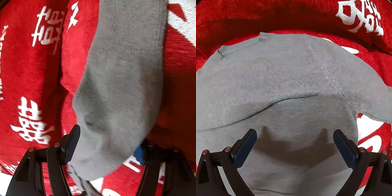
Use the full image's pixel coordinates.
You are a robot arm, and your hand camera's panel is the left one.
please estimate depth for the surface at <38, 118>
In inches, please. Roughly 11.2 inches
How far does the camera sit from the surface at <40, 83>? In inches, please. Roughly 10.4 inches
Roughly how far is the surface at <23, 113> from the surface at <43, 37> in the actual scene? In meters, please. Roughly 0.283 meters
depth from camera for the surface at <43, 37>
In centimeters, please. Roughly 21.9 centimeters
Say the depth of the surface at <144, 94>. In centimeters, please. Roughly 7.9 centimeters
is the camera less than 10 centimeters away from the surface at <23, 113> No
